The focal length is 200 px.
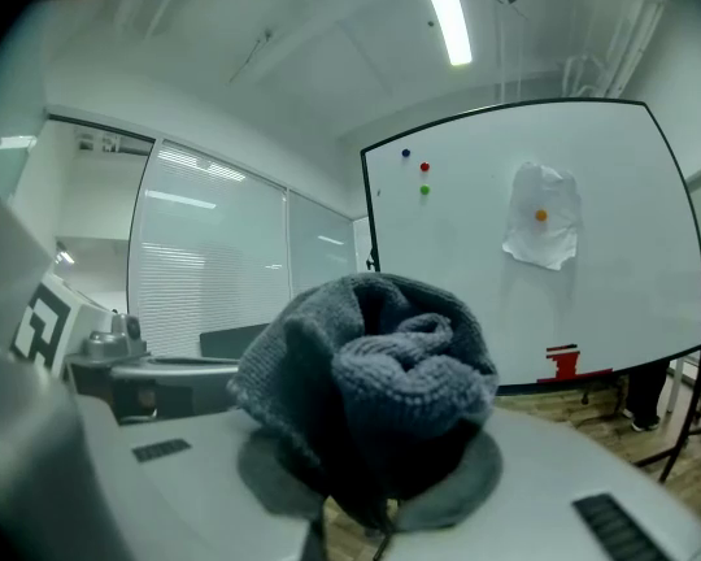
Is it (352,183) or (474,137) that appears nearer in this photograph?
(474,137)

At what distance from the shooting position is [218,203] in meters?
1.43

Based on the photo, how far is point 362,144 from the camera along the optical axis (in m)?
2.72

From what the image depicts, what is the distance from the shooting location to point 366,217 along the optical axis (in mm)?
2901

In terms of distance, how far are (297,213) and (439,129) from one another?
1.85 m

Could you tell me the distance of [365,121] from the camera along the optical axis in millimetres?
2529

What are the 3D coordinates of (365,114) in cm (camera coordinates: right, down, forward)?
(16.5, -243.4, 240.6)

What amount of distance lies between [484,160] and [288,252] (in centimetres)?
185.9

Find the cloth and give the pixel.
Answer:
[366,375]

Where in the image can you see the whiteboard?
(612, 283)

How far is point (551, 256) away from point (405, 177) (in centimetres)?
51.3

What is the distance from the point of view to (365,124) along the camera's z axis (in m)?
2.59

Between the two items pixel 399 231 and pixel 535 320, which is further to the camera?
pixel 399 231

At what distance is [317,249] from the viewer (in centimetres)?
235.8

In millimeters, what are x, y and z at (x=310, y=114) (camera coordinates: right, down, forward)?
(-606, -2343, 2329)

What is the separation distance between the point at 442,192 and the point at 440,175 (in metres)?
0.06

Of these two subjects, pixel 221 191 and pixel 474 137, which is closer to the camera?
pixel 474 137

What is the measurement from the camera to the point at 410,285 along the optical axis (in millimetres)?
82

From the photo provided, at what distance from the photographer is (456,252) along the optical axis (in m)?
0.52
